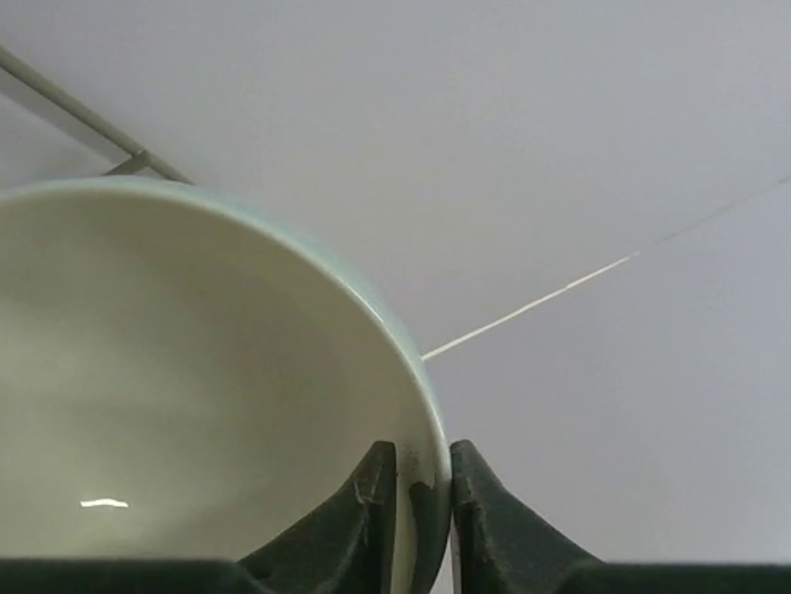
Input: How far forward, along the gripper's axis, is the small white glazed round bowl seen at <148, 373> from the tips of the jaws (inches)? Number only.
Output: 0.8
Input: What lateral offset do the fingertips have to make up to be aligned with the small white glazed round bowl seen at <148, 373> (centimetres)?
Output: left 6.9
